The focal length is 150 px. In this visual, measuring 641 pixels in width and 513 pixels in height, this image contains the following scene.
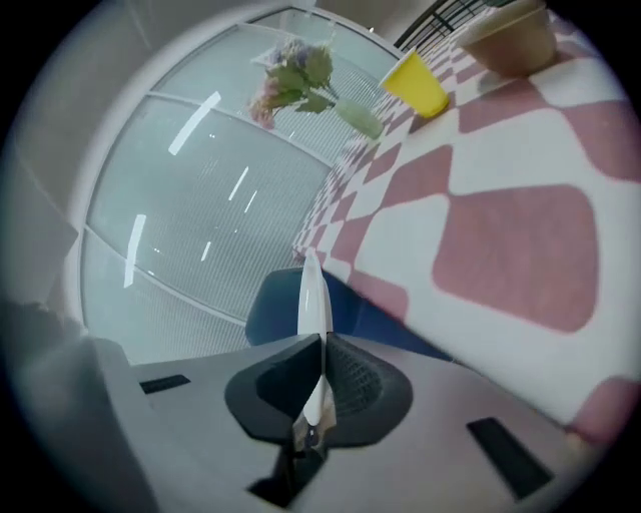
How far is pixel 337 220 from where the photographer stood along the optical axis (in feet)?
0.995

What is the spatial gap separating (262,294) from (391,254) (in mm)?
523

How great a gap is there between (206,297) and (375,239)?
40.44 inches

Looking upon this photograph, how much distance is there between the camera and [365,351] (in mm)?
80

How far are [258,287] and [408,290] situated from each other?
35.83 inches

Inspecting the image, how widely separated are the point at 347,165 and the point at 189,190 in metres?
0.890

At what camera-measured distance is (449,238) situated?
0.081 m

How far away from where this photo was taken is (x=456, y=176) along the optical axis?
8.7 cm

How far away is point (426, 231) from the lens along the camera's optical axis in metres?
0.100

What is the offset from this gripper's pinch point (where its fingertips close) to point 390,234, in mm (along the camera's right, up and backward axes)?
(71, 76, -31)

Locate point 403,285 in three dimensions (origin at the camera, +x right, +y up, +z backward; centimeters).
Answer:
(5.7, -1.9, -10.1)

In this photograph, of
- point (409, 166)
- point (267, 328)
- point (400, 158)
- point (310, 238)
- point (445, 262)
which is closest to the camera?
point (445, 262)

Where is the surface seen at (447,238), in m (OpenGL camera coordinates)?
(0.080, 0.013, -0.082)

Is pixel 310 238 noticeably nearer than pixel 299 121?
Yes

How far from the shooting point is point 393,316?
98 millimetres

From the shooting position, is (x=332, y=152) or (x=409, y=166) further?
(x=332, y=152)

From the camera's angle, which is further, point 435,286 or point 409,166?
point 409,166

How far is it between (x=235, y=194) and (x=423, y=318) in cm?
97.3

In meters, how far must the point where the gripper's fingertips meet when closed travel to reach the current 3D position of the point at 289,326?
0.470

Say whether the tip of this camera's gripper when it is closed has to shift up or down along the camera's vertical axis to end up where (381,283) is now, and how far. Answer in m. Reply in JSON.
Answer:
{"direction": "up", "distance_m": 0.033}

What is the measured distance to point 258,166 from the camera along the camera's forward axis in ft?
2.543

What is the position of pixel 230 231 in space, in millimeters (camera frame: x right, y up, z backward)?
(-527, 155, -790)

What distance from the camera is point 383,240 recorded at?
0.143 meters

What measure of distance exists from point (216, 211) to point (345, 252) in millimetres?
878

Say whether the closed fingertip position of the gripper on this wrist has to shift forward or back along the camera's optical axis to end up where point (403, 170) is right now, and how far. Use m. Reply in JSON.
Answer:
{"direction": "forward", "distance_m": 0.052}

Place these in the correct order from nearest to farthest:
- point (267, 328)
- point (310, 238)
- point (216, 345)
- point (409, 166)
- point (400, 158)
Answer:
point (409, 166) < point (400, 158) < point (310, 238) < point (267, 328) < point (216, 345)

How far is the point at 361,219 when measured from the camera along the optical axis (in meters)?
0.207
